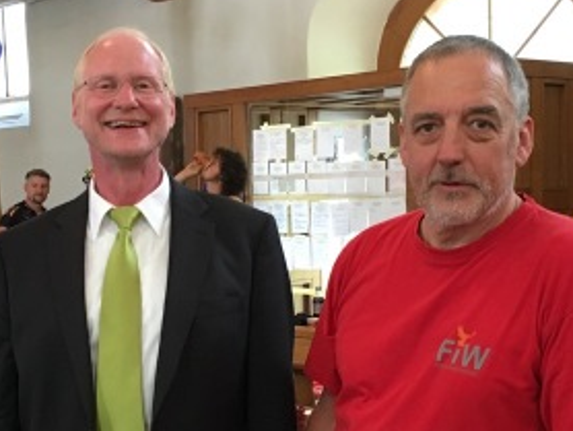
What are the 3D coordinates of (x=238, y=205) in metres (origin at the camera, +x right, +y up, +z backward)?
(-0.09, 0.02, -1.94)

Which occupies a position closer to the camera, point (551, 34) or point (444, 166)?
point (444, 166)

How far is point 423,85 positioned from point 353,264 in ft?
1.18

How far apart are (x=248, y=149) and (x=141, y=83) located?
5990mm

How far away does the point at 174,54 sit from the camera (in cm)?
914

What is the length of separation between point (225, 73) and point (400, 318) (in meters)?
7.34

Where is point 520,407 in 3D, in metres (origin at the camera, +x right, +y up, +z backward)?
(0.34, -0.28, -1.51)

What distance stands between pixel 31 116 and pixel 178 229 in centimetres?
914

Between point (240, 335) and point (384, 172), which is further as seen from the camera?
point (384, 172)

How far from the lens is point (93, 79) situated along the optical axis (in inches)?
71.2

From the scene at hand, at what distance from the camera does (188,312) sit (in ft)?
5.84

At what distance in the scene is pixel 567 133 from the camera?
649 cm

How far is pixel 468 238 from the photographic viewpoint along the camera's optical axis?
1657 mm

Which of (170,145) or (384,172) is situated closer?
(384,172)

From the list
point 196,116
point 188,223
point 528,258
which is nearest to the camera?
point 528,258

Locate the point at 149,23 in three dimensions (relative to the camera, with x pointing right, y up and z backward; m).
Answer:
(-1.25, 1.74, -9.30)

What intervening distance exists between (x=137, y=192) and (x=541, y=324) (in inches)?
30.2

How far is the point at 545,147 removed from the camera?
251 inches

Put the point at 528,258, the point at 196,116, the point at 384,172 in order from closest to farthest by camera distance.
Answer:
the point at 528,258
the point at 384,172
the point at 196,116

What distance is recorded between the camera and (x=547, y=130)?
6379 mm

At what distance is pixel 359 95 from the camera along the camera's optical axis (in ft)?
22.5

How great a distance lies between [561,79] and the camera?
643 cm

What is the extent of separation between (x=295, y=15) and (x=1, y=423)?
680 centimetres
